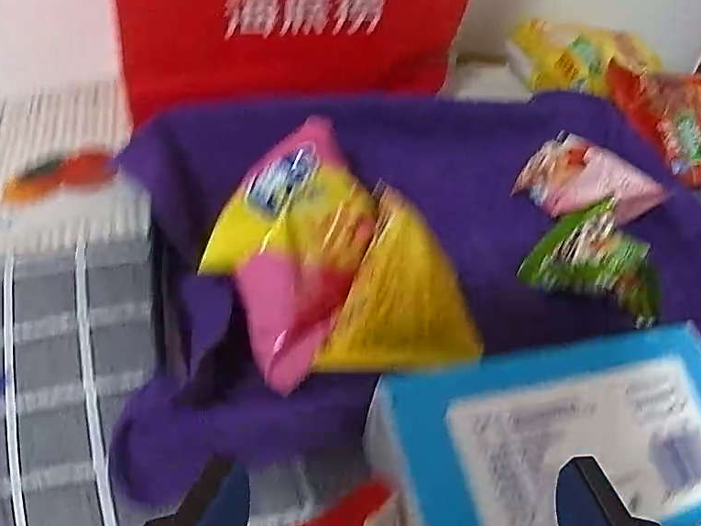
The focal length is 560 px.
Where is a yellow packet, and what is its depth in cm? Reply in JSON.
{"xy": [404, 314], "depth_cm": 22.7}
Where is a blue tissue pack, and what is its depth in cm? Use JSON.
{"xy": [476, 443], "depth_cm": 18.7}
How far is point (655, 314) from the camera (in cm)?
29.2
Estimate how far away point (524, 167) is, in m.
0.367
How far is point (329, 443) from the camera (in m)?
0.229
